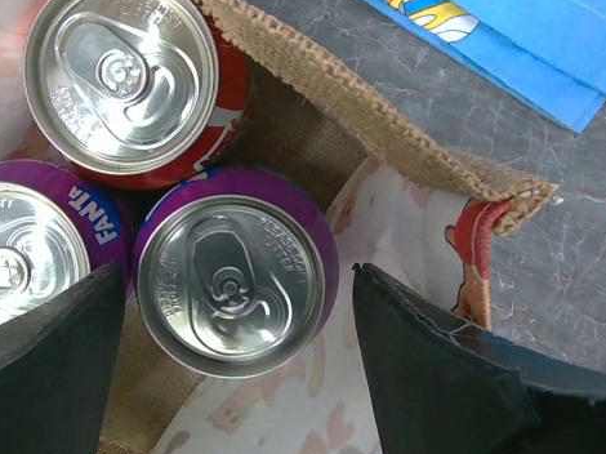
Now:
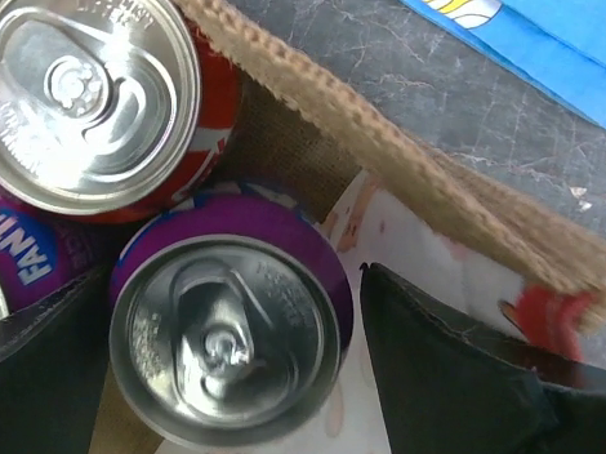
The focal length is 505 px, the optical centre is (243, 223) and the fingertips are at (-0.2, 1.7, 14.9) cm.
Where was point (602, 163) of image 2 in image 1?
[572, 162]
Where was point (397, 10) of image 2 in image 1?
[387, 27]
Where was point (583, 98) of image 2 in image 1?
[553, 103]
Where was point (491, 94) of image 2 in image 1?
[472, 100]
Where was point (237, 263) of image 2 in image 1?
[242, 219]
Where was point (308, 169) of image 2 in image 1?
[309, 166]
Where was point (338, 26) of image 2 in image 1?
[335, 40]
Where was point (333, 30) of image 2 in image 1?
[331, 44]
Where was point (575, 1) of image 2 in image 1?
[543, 20]
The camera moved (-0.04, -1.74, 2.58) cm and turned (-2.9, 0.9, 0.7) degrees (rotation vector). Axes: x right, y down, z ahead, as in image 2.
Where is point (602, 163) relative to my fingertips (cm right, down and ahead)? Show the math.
Same point in image 1: (572, 162)
Lens distortion: small
Without the rotation = (572, 162) rotated by (2.9, -0.9, -0.7) degrees = (562, 133)
Parallax in x = 562 - 602 = -40 px
Pixels from centre = 562 - 243 = 319 px
Depth = (focal length × move right - pixels from centre × move ahead) / parallax = (505 × (-0.04) - 319 × 2.58) / (-40) = (-20.2 - 823.02) / (-40) = -843.22 / (-40) = 21.1 cm
Right of the camera ≈ 15.2 cm
Down from the camera ≈ -2.6 cm
Offset = (right, down, depth) - fingertips = (15.2, -2.6, 21.1) - (-0.2, 1.7, 14.9) = (15.4, -4.3, 6.2) cm
Is that point where the fingertips would close? no
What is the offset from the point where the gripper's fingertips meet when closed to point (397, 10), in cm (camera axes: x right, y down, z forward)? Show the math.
Same point in image 1: (387, 27)
Lens distortion: small
Without the rotation = (387, 27) rotated by (2.9, -0.9, -0.7) degrees = (379, -4)
Parallax in x = 379 - 397 = -18 px
Pixels from centre = 379 - 243 = 136 px
Depth = (focal length × move right - pixels from centre × move ahead) / parallax = (505 × (-0.04) - 136 × 2.58) / (-18) = (-20.2 - 350.88) / (-18) = -371.08 / (-18) = 20.6 cm
Right of the camera = (x - centre x) × depth / focal length = (397 - 243) × 20.6 / 505 = 6.3 cm
Down from the camera = (y - centre y) × depth / focal length = (10 - 223) × 20.6 / 505 = -8.7 cm
Offset = (right, down, depth) - fingertips = (6.3, -8.7, 20.6) - (-0.2, 1.7, 14.9) = (6.5, -10.4, 5.7) cm
Is that point where the fingertips would close? no
